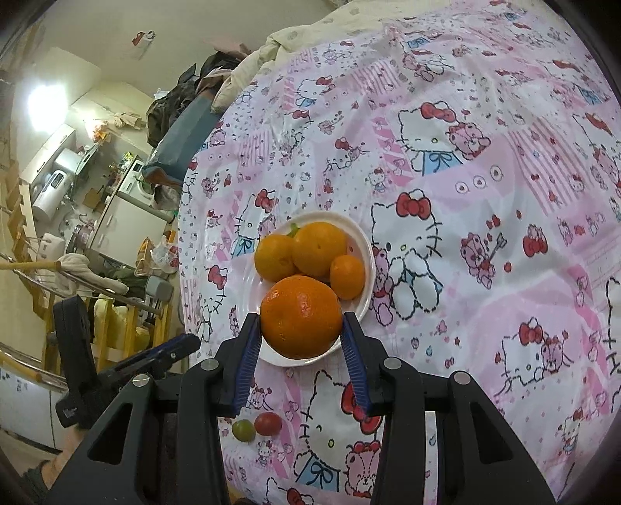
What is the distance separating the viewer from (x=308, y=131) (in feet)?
1.321

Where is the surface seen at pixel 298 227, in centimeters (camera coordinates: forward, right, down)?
(33.0, -0.3, -4.3)

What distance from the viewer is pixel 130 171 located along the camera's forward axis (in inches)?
84.65

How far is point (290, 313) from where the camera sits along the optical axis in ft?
0.355

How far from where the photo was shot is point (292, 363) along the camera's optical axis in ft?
0.769

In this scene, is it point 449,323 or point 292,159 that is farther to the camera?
point 292,159

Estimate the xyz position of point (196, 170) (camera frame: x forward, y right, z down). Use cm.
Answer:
(52.6, -26.0, -21.8)

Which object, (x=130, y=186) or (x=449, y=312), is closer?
(x=449, y=312)

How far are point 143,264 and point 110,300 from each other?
51.5 centimetres

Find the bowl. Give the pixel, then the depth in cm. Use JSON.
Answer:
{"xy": [365, 248], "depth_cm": 24.9}

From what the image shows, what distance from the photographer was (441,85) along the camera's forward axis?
0.787 ft

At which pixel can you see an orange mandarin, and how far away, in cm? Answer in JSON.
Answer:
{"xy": [300, 316], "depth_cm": 10.7}

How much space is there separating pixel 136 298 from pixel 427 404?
97.63 inches

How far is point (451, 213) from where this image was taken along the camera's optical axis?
19.6cm

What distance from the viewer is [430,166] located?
0.231m

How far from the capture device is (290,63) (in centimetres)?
54.8

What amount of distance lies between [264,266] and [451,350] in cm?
22.9

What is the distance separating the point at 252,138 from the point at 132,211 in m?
2.393

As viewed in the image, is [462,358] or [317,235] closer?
[462,358]
